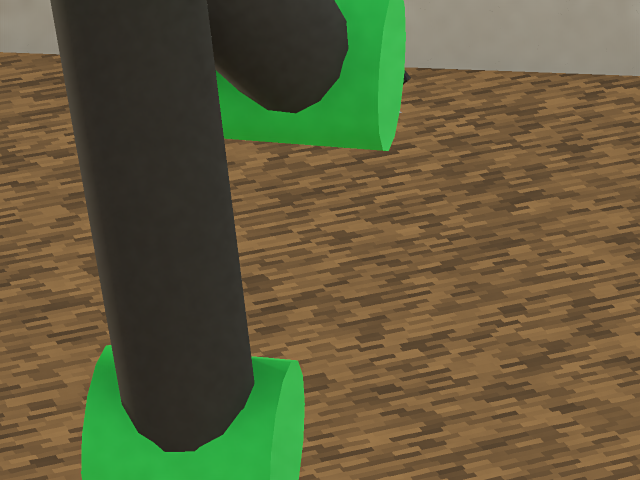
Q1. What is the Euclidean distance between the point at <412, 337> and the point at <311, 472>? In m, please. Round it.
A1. approximately 0.4 metres

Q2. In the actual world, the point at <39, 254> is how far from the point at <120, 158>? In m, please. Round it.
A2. approximately 2.8 metres

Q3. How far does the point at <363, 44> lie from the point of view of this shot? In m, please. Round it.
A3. approximately 1.3 metres

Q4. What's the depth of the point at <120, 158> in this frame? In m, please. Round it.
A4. approximately 1.2 metres

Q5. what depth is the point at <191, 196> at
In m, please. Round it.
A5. approximately 1.2 metres

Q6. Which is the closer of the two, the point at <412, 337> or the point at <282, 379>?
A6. the point at <282, 379>

